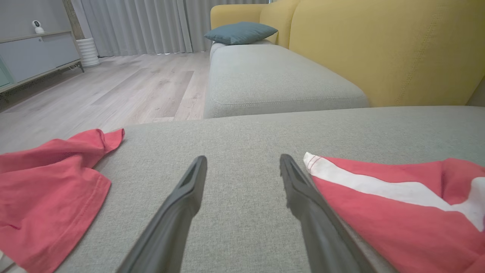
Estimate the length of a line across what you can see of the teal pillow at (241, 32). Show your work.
True span ≈ 65.3 cm
Edge pixels: (204, 35), (276, 31)
Span in pixels = √((276 − 204)² + (35 − 31)²) = 72 px
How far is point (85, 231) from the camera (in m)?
0.193
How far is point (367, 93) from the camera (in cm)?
67.3
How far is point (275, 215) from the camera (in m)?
0.199
